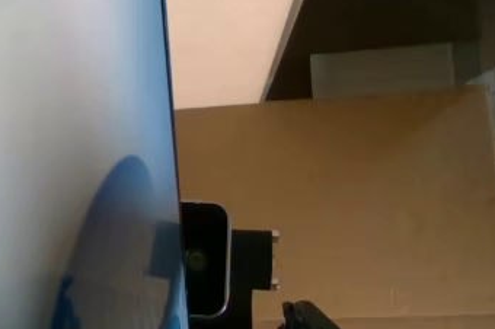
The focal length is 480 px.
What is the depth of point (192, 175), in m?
0.896
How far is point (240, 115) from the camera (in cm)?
89.5
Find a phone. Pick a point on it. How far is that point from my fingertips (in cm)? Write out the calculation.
Where the fingertips would meet: pixel (178, 328), depth ≈ 9.5 cm
Phone: pixel (206, 219), depth ≈ 18.3 cm
Ahead = object depth - fingertip depth = 18.3 - 9.5 = 8.8 cm
Right of the fingertips ≈ 1.0 cm
Down from the fingertips ≈ -1.1 cm
Distance = √(ahead² + right² + down²) = √(8.8² + 1.0² + (-1.1)²) = 8.9 cm
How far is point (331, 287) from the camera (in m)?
0.845
